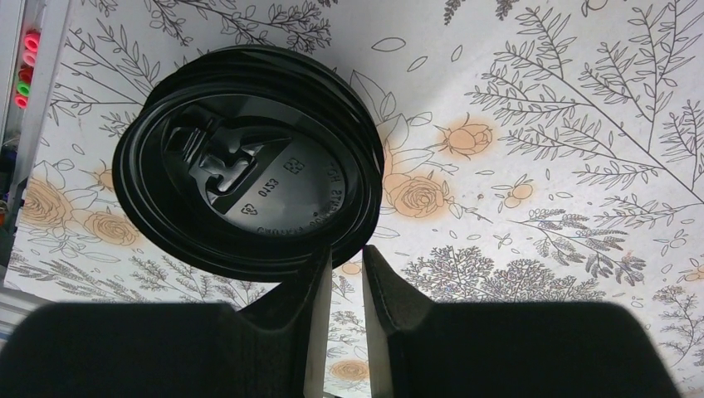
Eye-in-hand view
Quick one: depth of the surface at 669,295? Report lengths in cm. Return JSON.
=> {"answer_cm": 23.5}
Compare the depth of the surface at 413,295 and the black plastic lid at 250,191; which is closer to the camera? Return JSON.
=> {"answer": "surface at 413,295"}
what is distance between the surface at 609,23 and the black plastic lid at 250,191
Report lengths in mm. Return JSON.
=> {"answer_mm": 147}
